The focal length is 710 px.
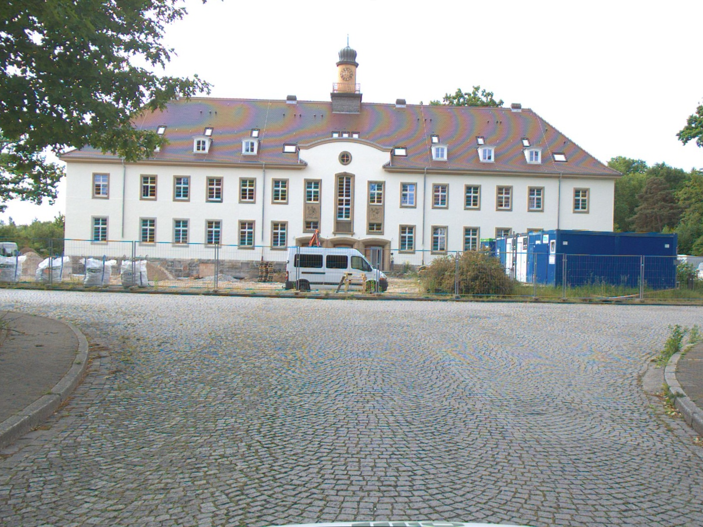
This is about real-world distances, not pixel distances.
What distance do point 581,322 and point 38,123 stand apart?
48.7ft

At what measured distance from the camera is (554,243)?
35.0 m

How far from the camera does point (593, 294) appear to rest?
31147 mm

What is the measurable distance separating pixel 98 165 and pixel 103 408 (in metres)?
61.4

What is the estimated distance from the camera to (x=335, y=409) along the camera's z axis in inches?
285

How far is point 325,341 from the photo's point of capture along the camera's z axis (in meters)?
13.2

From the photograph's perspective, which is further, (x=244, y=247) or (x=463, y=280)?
(x=244, y=247)

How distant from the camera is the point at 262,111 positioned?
233ft

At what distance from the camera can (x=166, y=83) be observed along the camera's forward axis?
11607 millimetres

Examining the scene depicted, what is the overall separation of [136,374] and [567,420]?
5656mm

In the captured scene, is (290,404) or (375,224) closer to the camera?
(290,404)

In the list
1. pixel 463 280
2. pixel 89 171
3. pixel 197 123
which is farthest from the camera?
pixel 197 123

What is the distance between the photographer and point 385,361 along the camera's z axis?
1061 centimetres

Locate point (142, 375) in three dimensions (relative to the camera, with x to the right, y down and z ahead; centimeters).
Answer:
(-274, 141, 940)

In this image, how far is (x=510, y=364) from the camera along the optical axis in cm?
1057

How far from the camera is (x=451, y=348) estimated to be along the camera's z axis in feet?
40.7

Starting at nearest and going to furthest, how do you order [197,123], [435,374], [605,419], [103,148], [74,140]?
[605,419], [435,374], [74,140], [103,148], [197,123]

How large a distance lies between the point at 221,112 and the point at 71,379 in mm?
64573

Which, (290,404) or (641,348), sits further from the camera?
(641,348)

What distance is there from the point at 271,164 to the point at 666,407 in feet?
192

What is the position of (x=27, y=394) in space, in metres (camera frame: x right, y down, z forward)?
(-3.42, 1.32, 7.60)

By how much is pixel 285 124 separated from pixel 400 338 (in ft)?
191

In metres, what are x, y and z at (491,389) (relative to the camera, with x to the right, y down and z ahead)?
(1.70, 1.46, 8.56)
